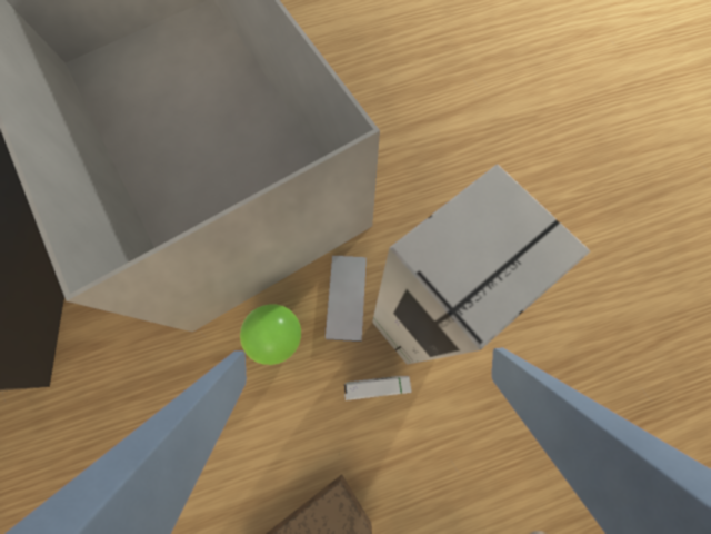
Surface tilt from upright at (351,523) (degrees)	90 deg
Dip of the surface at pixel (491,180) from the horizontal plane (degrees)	0 deg
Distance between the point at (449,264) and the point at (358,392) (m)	0.132m
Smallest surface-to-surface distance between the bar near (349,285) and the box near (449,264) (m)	0.008m
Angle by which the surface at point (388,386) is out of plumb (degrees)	89 deg
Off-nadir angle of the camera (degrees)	17 deg
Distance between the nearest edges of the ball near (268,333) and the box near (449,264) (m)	0.055m
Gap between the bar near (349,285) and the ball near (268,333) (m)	0.019m
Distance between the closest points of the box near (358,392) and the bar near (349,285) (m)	0.029m
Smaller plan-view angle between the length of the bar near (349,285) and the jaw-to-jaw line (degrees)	86 deg
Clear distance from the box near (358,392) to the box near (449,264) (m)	0.010m
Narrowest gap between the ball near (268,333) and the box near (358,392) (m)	0.044m
